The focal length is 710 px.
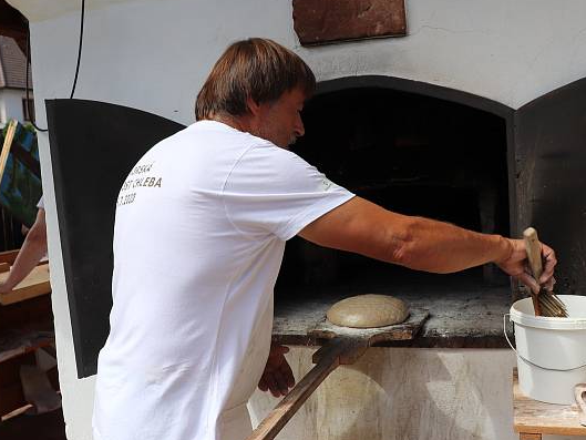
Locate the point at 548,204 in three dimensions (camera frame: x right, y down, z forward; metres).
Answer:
(0.76, -0.05, 2.12)

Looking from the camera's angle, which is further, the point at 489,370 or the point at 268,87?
the point at 489,370

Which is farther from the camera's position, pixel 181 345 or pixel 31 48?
pixel 31 48

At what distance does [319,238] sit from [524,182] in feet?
2.86

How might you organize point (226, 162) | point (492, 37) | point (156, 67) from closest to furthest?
point (226, 162) → point (492, 37) → point (156, 67)

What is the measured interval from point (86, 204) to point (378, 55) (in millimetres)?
1155

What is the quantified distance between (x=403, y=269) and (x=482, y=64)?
1.44m

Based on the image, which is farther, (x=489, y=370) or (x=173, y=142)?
(x=489, y=370)

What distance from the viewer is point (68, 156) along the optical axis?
253 centimetres

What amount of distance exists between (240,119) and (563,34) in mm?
1034

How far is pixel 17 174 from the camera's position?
452 centimetres

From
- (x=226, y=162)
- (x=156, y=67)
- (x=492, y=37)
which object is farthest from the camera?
(x=156, y=67)

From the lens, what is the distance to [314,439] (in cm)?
244

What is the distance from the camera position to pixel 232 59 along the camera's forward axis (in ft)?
5.90

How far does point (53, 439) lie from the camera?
4.64 m

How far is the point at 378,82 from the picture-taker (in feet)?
7.55

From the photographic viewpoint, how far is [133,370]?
1.66 meters

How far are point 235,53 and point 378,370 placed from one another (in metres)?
1.16

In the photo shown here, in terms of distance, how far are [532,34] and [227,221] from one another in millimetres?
1175

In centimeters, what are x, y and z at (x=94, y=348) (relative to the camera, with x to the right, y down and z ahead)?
(-74, 48, 265)

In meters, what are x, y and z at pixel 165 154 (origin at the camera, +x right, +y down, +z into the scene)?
(-0.30, -0.15, 1.67)

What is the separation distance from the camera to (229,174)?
1.55 meters

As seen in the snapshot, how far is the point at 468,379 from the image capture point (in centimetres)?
228
